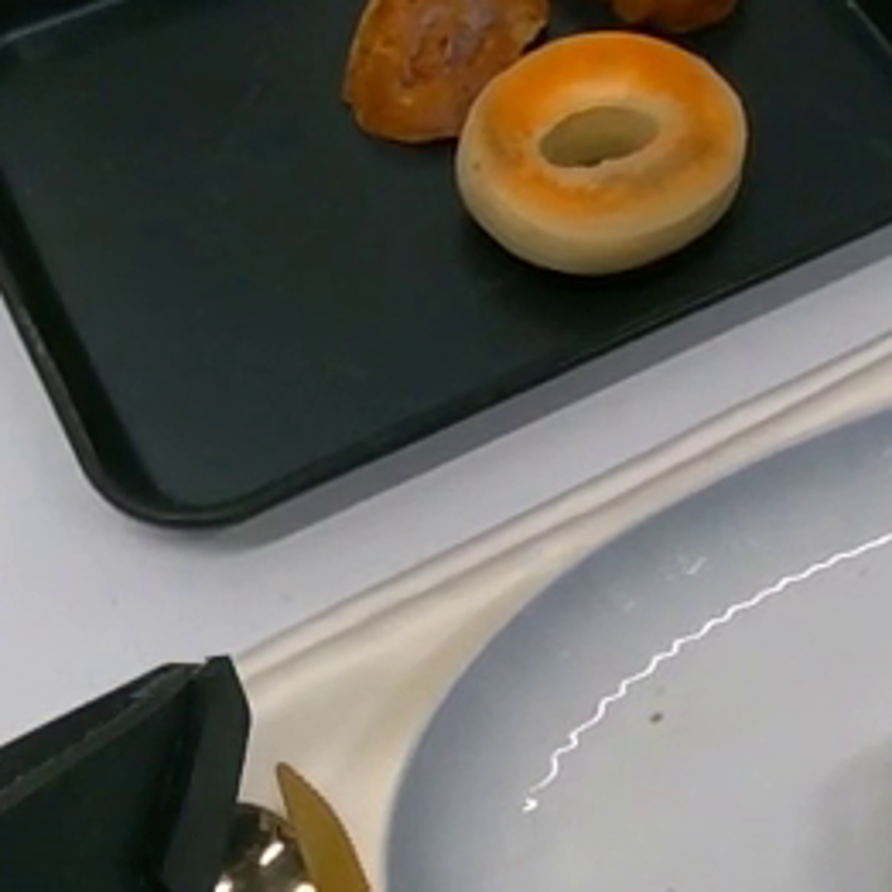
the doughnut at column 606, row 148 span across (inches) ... 3.8
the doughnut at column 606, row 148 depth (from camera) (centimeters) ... 44.9
